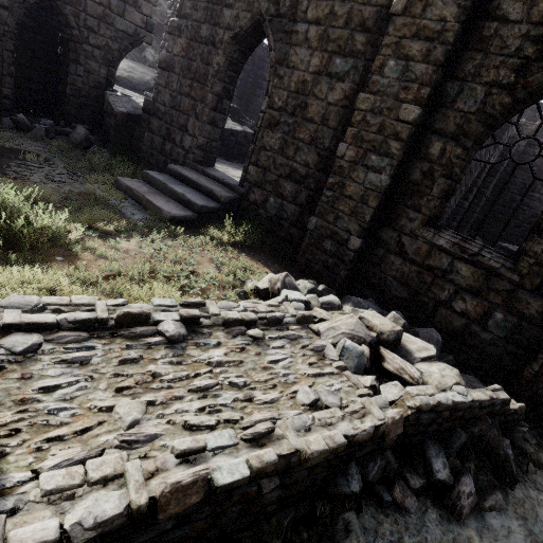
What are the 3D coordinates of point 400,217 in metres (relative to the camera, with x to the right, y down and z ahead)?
(2.69, -1.11, 6.92)

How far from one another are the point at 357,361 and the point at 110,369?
2882 mm

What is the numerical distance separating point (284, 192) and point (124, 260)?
4.36 metres

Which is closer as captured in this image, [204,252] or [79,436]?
[79,436]

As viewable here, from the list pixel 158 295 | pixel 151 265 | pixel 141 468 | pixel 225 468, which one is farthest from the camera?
pixel 151 265

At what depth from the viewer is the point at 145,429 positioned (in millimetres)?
2403

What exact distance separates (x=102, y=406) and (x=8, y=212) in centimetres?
404

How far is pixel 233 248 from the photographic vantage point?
7.91 m

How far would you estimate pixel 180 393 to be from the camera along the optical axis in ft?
9.28

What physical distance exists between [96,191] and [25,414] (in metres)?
6.91

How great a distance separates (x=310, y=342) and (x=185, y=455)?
2.21m

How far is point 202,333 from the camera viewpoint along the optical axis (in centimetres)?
353

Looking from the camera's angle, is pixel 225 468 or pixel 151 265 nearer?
pixel 225 468

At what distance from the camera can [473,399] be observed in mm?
3792

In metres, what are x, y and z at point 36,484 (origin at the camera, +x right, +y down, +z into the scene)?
(-1.30, 1.18, 1.91)

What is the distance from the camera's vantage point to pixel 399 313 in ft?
20.4

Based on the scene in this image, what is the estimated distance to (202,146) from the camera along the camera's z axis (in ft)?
33.5

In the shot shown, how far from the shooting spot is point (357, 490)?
3046 millimetres

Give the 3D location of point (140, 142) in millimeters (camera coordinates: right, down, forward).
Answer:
(-4436, -4377, 11921)

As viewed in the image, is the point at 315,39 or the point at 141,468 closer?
the point at 141,468

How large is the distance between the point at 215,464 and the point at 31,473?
3.40 feet

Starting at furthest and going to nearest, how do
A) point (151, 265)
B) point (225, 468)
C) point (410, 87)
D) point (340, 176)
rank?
point (340, 176)
point (410, 87)
point (151, 265)
point (225, 468)

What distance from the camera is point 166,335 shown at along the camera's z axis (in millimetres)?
3216
